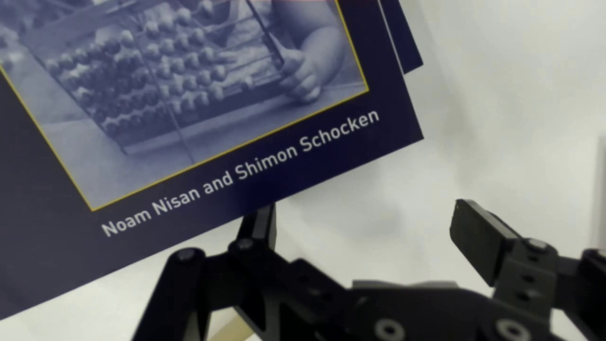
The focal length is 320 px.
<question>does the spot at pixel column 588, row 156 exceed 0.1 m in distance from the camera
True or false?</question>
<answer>true</answer>
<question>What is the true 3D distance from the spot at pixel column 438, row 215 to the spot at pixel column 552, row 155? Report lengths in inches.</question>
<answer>roughly 2.7 in</answer>
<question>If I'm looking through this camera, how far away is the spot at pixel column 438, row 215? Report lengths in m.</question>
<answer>roughly 0.183 m</answer>
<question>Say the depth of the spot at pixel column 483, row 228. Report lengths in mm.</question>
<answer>roughly 131 mm</answer>
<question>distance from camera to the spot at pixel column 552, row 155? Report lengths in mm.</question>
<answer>roughly 179 mm</answer>
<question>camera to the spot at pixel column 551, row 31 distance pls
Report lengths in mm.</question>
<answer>roughly 163 mm</answer>
